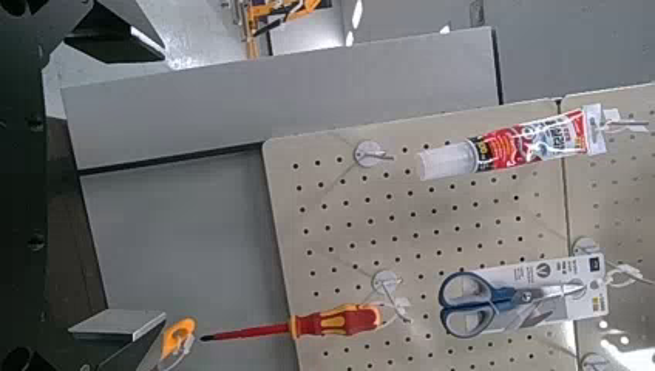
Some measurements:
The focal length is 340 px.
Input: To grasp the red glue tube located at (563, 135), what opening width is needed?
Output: I'd estimate 3.9cm.
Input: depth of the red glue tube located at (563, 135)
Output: The camera is 34.1cm from the red glue tube located at (563, 135).
